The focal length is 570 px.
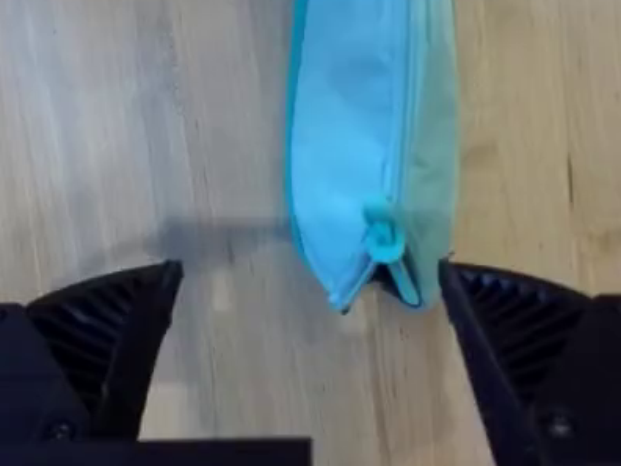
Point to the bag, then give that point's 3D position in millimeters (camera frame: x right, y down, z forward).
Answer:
(369,93), at (26, -63, 259)

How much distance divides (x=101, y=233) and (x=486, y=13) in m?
0.261

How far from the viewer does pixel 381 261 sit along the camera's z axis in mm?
250

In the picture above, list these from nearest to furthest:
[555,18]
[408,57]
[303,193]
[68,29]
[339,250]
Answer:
[408,57]
[339,250]
[303,193]
[68,29]
[555,18]

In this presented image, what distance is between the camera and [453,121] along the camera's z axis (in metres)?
0.275

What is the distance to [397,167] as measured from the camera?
248 mm

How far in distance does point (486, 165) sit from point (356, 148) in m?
0.119

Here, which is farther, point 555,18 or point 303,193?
point 555,18

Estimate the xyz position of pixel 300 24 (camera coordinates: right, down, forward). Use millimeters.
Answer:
(-6, -115, 315)

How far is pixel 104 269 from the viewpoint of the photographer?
333 millimetres

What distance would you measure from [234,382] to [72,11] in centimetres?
23.2

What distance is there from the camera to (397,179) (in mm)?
248

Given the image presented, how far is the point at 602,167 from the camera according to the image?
35.4 cm

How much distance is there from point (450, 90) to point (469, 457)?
0.751 feet

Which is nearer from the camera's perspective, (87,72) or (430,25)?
(430,25)

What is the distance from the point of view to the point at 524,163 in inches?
13.73

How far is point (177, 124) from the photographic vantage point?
1.079ft

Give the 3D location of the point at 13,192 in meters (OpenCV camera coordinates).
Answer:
(-0.170, -0.023, 0.325)
